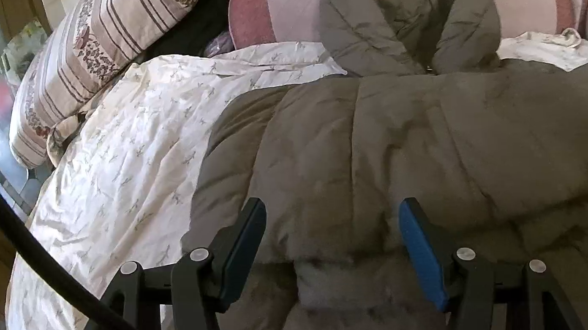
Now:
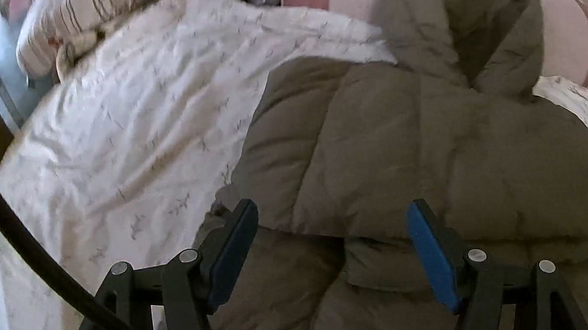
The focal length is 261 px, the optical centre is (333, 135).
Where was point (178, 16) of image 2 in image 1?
[144, 84]
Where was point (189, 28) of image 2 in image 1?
[155, 93]
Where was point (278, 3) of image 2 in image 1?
[232, 48]
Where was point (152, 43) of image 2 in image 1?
[125, 115]
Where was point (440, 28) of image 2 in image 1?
[377, 23]
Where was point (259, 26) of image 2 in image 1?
[215, 75]
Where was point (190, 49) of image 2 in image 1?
[158, 113]
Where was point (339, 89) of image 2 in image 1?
[272, 116]
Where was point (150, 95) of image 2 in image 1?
[129, 163]
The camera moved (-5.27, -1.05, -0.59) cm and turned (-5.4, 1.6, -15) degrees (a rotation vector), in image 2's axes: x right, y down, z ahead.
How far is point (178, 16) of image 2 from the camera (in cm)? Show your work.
In image 1: (144, 84)
Lens distortion: too large to triangulate
Depth by eye ≈ 42.0 cm
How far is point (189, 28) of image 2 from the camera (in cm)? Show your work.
In image 1: (155, 93)
Lens distortion: too large to triangulate
Depth by eye ≈ 39.9 cm
